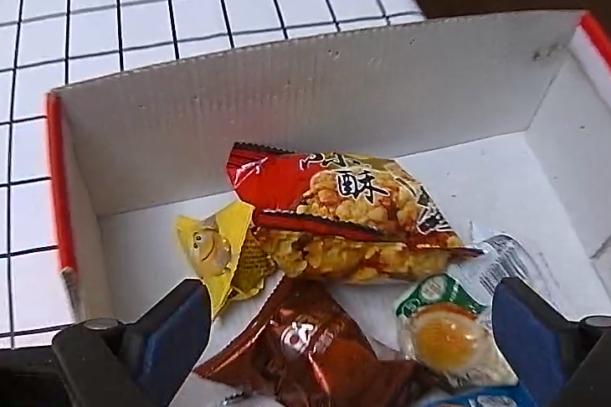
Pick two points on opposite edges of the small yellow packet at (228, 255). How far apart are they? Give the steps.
Actual span: about 4.4 cm
Edge pixels: (211, 216), (248, 297)
Apparent span = sqrt((248 - 211)^2 + (297 - 216)^2) = 89 px
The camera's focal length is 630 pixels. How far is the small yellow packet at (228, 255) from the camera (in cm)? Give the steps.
Depth = focal length * actual span / apparent span = 630 * 4.4 / 89 = 31.1 cm
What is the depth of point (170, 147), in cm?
30.3
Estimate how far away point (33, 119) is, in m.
0.36
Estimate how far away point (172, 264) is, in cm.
32.0
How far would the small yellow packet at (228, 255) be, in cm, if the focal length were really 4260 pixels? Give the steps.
Depth = focal length * actual span / apparent span = 4260 * 4.4 / 89 = 210.6 cm
